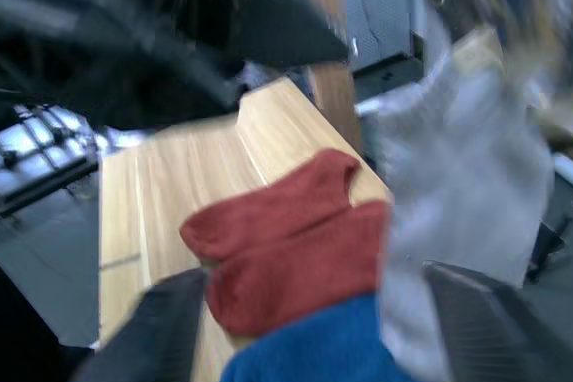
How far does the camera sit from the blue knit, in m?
0.278
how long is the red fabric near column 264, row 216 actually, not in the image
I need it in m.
0.190
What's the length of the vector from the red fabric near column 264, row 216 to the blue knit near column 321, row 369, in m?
0.170
